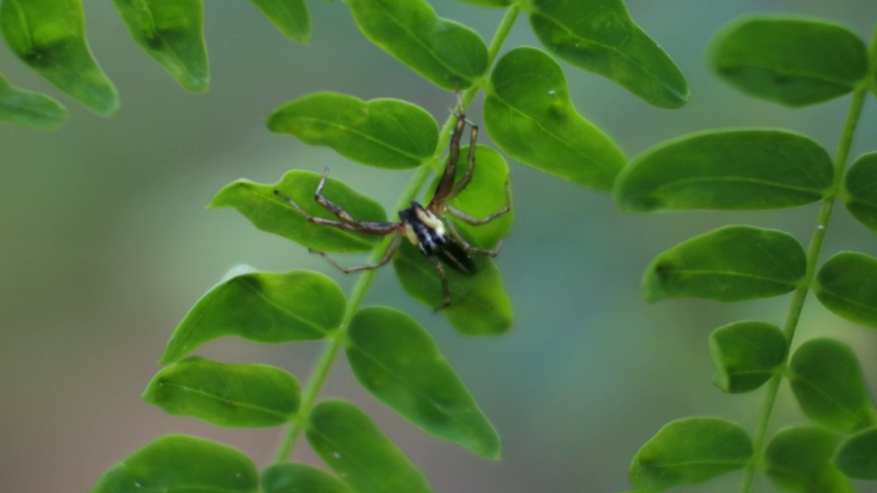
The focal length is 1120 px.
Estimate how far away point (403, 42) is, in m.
0.097
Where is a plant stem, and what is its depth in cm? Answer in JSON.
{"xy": [376, 257], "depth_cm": 10.5}
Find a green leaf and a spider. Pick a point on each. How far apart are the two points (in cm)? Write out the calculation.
Green leaf: pixel (727, 173), depth: about 8.9 cm
Spider: pixel (420, 218), depth: about 10.7 cm
Offset in the image plane: about 2.5 cm
Depth offset = 10.7 - 8.9 = 1.8 cm
Straight-line distance = sqrt(offset in the image plane^2 + depth offset^2) = sqrt(2.5^2 + 1.8^2) = 3.1 cm
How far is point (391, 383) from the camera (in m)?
0.102
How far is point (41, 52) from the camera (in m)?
0.093
